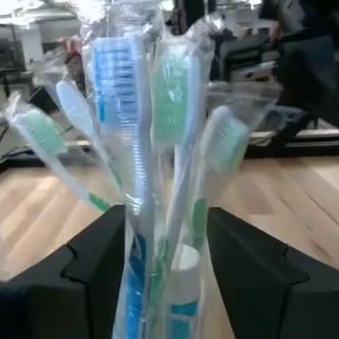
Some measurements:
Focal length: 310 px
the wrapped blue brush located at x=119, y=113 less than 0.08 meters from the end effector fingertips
Yes.
